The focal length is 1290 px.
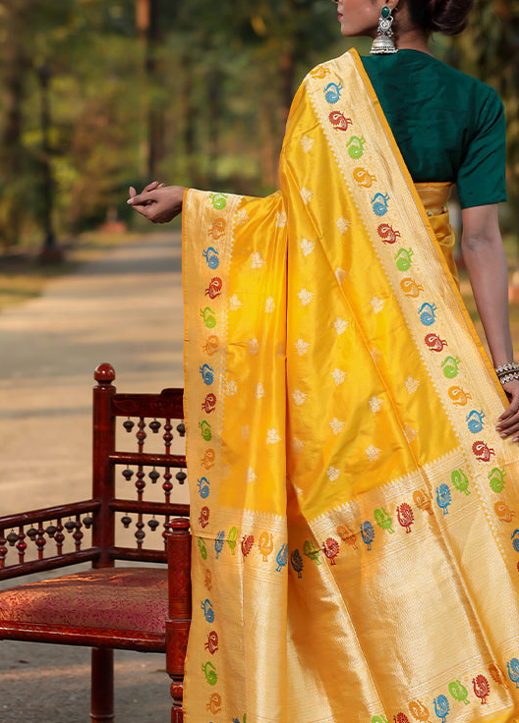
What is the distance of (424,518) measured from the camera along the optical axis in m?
3.02

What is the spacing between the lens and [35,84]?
3683 cm

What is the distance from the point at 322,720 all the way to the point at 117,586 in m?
0.69

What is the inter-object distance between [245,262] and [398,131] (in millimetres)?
487

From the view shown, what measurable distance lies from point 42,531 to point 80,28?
29.9m

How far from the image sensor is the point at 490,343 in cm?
312

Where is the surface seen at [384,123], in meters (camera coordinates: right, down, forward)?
(0.30, -0.57, 3.10)

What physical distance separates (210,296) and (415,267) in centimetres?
50

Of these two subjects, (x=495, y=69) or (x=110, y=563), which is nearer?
(x=110, y=563)

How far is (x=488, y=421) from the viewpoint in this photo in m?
3.06

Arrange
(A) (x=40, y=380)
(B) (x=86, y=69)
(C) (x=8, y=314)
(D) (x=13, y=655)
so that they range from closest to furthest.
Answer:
(D) (x=13, y=655) < (A) (x=40, y=380) < (C) (x=8, y=314) < (B) (x=86, y=69)

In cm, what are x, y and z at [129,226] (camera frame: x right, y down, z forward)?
(-427, -443, 4247)

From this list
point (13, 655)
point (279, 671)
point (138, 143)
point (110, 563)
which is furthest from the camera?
point (138, 143)

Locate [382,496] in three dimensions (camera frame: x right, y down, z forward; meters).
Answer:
(0.29, 0.32, 3.03)

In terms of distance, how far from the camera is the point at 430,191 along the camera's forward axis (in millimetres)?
3127

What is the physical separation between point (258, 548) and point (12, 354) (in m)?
10.4

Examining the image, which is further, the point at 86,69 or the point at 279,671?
the point at 86,69

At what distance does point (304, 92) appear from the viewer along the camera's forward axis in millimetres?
3132

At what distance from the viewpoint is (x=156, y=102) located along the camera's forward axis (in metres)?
44.8

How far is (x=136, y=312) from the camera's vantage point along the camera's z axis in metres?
17.1

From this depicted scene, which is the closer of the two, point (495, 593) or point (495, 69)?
point (495, 593)

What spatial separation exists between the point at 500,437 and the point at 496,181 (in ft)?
2.02

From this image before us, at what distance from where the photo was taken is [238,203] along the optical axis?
3.11 meters
